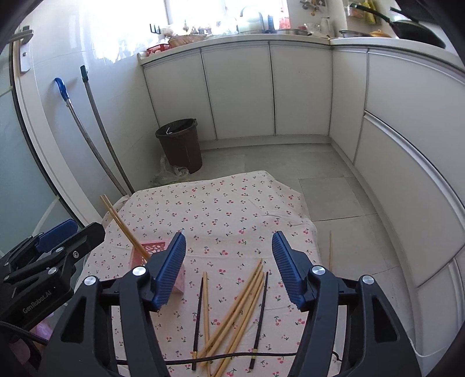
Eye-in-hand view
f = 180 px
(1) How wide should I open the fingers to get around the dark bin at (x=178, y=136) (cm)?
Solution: 21.6 centimetres.
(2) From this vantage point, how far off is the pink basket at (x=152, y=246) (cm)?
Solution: 30.5 centimetres.
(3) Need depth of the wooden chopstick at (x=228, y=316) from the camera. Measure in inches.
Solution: 10.4 inches.
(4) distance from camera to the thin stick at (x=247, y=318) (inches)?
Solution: 10.1 inches.
